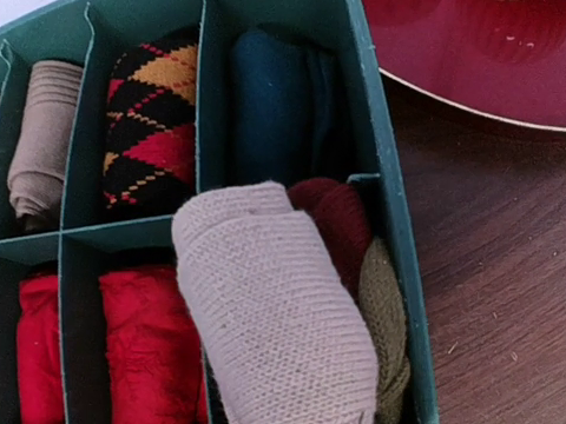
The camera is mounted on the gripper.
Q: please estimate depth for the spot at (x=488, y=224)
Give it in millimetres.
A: The spot at (x=488, y=224) sits about 181 millimetres away.
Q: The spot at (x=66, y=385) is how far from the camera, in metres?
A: It's about 0.121 metres away.
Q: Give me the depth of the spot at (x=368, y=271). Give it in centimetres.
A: Its depth is about 10.5 centimetres.
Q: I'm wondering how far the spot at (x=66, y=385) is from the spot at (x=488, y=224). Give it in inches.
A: Just about 7.8 inches.
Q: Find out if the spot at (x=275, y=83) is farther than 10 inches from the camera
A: no
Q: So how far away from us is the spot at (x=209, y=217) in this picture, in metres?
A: 0.089 metres from the camera.
